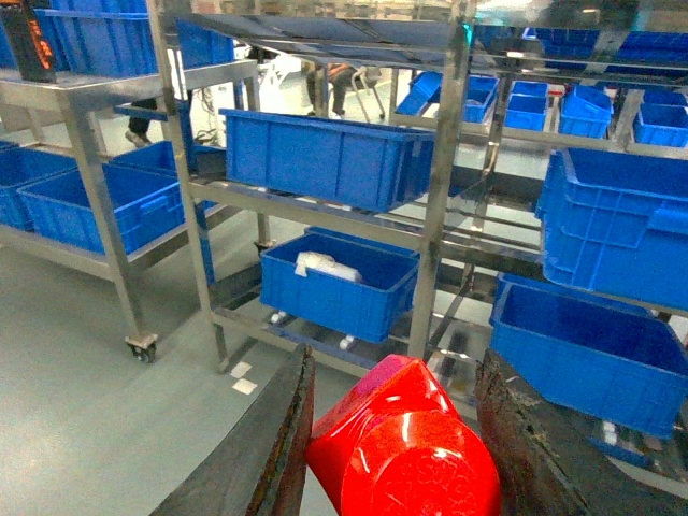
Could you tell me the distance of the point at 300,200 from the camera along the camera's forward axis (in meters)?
1.018

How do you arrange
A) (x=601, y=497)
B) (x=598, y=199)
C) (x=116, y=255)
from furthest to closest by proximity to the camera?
1. (x=116, y=255)
2. (x=598, y=199)
3. (x=601, y=497)

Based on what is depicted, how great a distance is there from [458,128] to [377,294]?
514 millimetres

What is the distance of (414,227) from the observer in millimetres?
913

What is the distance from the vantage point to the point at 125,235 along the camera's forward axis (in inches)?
52.57

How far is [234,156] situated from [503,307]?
0.798 m

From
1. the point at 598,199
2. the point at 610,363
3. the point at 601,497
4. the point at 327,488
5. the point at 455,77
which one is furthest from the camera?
the point at 610,363

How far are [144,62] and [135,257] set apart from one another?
587 millimetres

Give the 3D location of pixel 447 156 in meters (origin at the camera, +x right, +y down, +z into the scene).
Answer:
(0.181, -0.205, 0.794)

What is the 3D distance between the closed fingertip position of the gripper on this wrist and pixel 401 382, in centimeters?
1.0

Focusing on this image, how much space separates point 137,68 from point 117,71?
82 mm

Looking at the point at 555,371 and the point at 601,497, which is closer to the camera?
the point at 601,497

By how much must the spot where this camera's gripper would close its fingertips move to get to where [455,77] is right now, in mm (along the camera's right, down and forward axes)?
(173, -350, 638)

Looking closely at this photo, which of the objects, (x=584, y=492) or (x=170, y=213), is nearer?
(x=584, y=492)

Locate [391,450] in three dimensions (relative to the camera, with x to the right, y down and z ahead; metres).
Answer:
(0.007, 0.032, 0.075)

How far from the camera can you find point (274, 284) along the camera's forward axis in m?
1.312

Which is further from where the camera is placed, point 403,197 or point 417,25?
point 403,197

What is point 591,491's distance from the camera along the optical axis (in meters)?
0.062

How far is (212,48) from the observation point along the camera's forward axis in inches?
59.62

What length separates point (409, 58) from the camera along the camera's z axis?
44.49 inches

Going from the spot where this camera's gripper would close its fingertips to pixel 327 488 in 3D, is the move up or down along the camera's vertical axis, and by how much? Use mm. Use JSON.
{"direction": "down", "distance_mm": 21}

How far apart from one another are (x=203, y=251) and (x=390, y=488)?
48.39 inches

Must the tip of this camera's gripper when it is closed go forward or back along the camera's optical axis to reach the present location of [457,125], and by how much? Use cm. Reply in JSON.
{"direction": "forward", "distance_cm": 67.4}

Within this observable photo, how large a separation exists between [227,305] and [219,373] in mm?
255

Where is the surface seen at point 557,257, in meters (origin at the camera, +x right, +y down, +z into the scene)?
(0.327, -0.016, 0.676)

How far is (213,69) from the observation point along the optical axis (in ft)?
4.792

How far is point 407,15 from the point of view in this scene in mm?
725
